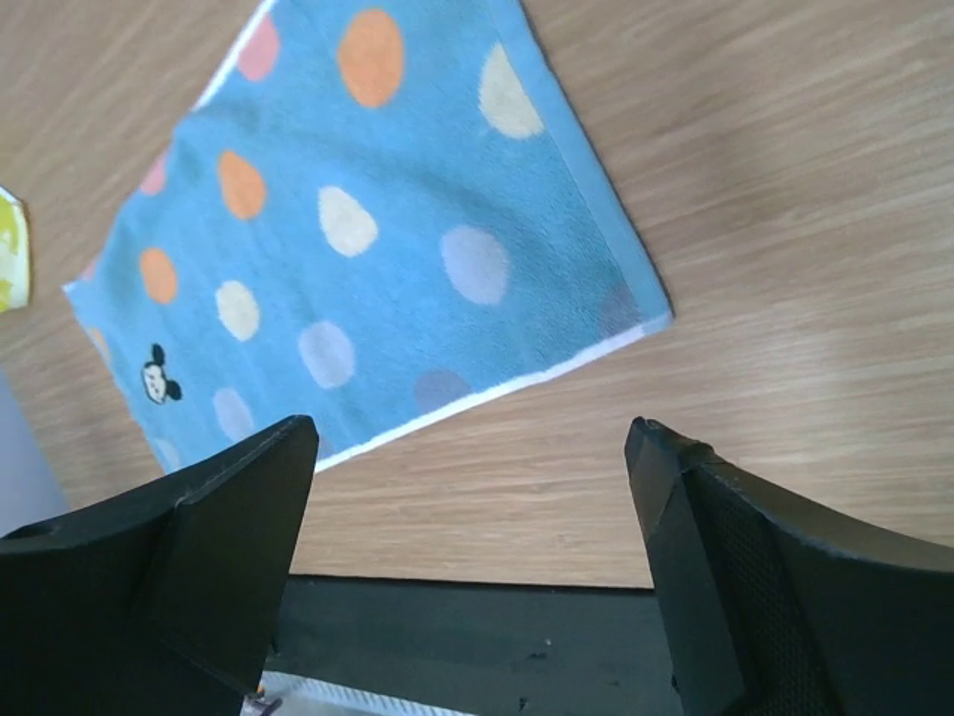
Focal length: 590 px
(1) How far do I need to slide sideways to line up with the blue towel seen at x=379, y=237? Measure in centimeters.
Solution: Laterally, the blue towel seen at x=379, y=237 lies away from the gripper tips by 5.5 centimetres left.
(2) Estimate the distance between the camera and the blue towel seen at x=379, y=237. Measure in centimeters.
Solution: The z-distance from the camera to the blue towel seen at x=379, y=237 is 33.3 centimetres.
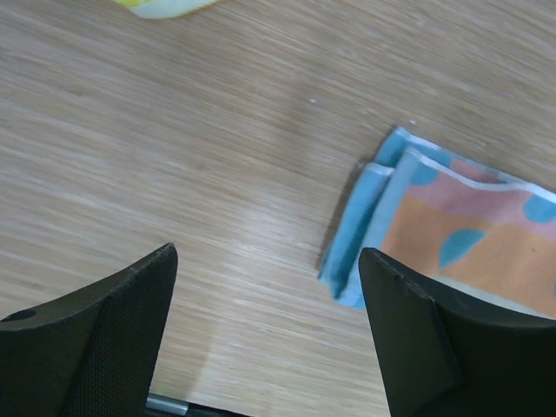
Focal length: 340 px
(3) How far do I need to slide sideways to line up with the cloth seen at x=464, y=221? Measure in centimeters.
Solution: Laterally, the cloth seen at x=464, y=221 lies away from the gripper tips by 15.5 centimetres right.
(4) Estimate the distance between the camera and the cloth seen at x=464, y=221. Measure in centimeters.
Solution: The z-distance from the camera to the cloth seen at x=464, y=221 is 27.6 centimetres.
